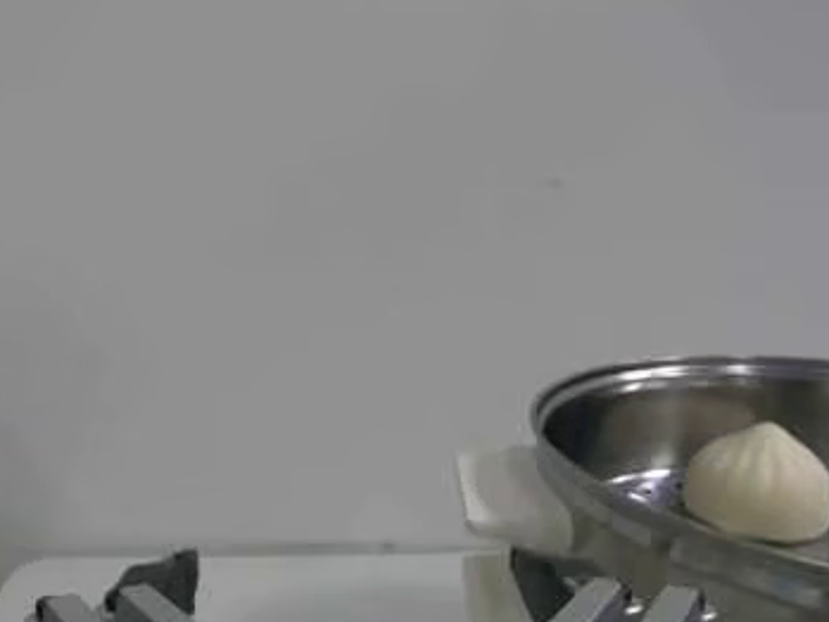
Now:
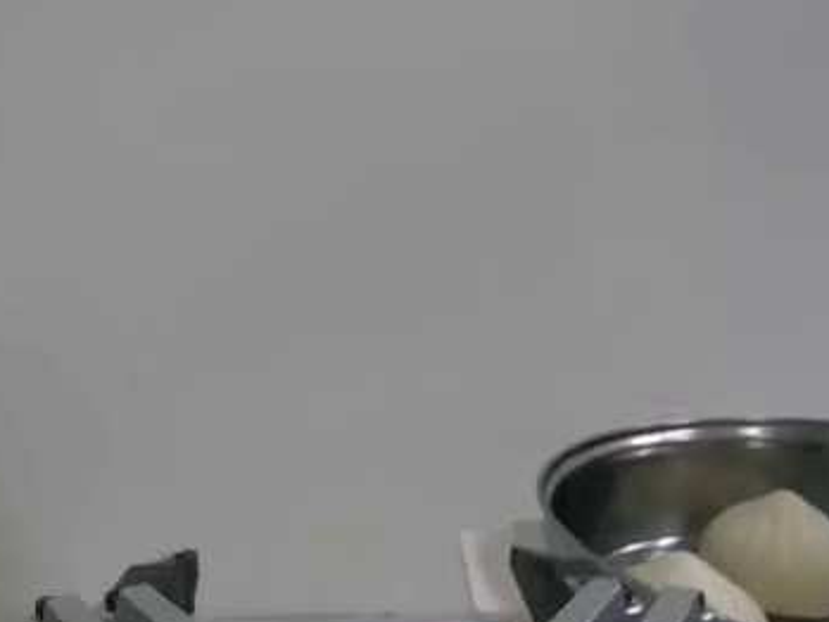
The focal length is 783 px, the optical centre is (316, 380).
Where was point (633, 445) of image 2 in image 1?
[624, 379]
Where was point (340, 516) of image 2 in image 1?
[343, 450]
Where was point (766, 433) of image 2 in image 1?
[752, 370]
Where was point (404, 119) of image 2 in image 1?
[412, 59]
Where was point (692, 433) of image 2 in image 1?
[681, 369]
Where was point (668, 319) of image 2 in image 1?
[667, 262]
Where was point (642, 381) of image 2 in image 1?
[639, 323]
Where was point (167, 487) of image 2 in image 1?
[175, 420]
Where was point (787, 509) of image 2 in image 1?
[770, 441]
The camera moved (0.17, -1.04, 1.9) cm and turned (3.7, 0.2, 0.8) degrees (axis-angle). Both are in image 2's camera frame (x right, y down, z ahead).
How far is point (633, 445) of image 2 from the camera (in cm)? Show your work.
Match in image 1: (624, 379)
Lens distortion: small
With the camera's turn undone = (624, 379) rotated by (-3.7, -0.2, -0.8) degrees = (622, 425)
Disparity in y = 425 − 445 = -20 px
Pixels from centre = 425 − 380 = 45 px
Depth = (focal length × move down − pixels from centre × move ahead) / disparity = (783 × (-1.04) − 45 × 1.9) / (-20) = (-814.32 − 85.5) / (-20) = -899.82 / (-20) = 45.0 cm
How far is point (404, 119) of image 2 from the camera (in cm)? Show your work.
Match in image 1: (412, 59)
Lens distortion: small
With the camera's turn undone = (412, 59) rotated by (-3.7, -0.2, -0.8) degrees = (403, 115)
Disparity in y = 115 − 119 = -4 px, too small to triangulate
Depth ≈ 59.9 cm
